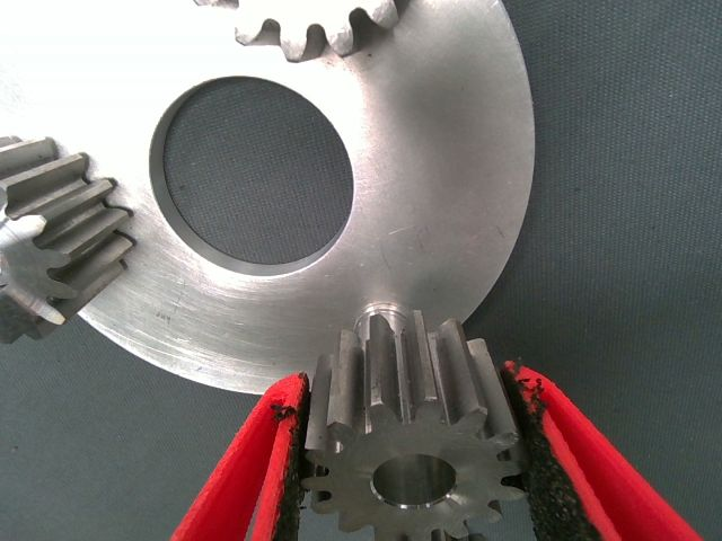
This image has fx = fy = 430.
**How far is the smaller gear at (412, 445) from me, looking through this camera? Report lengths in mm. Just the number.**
76

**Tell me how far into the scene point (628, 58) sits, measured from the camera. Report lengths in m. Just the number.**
0.10

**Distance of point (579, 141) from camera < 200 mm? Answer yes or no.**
Yes.

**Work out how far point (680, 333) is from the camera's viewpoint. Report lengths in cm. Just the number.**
13

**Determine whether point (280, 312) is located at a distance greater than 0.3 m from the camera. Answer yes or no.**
No.

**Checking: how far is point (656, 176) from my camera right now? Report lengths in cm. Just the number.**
11

